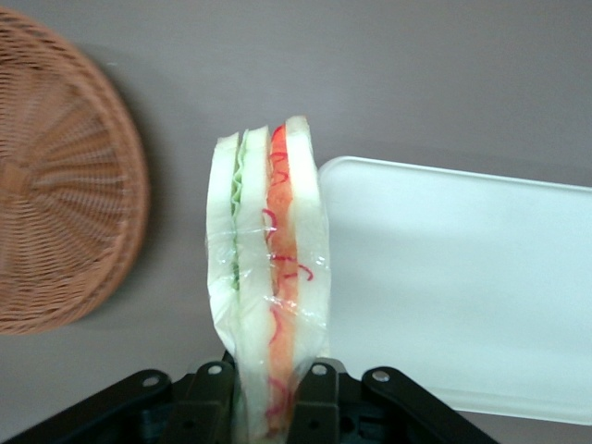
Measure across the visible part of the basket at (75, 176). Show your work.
Actual span ~ 24.3 cm
Opposite edges: (74, 47), (74, 319)
Span in pixels = 319 - 47 = 272 px
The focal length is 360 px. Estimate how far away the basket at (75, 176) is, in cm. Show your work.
Distance = focal length * actual span / span in pixels = 360 * 24.3 / 272 = 32.2 cm
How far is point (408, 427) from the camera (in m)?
0.09
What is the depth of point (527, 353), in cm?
39.9
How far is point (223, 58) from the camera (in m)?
0.35
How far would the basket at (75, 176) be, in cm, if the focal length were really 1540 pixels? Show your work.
Distance = focal length * actual span / span in pixels = 1540 * 24.3 / 272 = 137.6 cm
